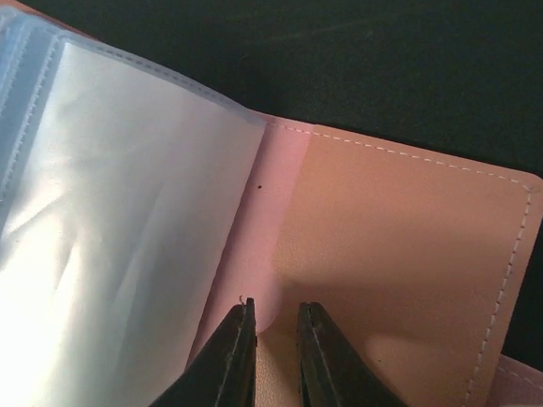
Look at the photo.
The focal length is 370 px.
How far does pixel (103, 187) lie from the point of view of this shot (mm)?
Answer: 85 mm.
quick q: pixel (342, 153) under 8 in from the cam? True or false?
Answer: True.
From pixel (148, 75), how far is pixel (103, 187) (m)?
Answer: 0.028 m.
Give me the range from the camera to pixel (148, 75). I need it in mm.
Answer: 84 mm.
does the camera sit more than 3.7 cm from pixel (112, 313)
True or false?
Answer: True.
